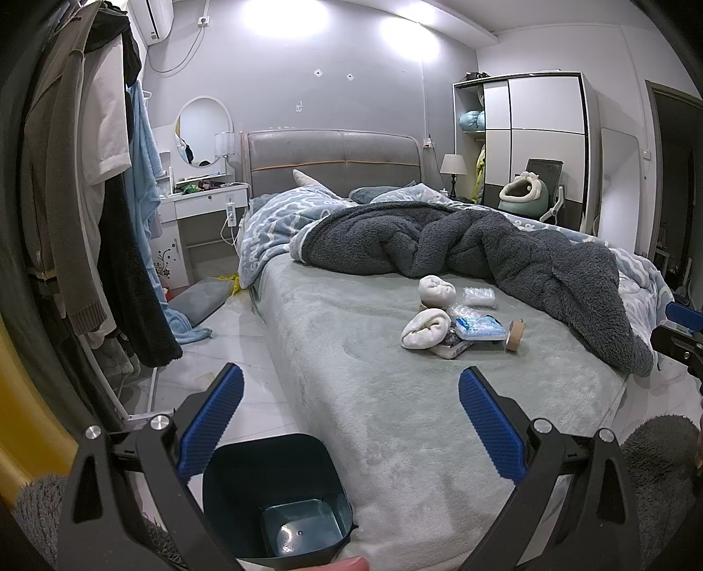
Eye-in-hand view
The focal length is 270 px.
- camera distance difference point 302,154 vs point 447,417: 148.7 centimeters
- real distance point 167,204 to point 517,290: 177.5 centimeters
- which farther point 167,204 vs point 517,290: Point 167,204
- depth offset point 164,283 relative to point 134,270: 99.0 centimeters
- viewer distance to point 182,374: 92.5 centimeters
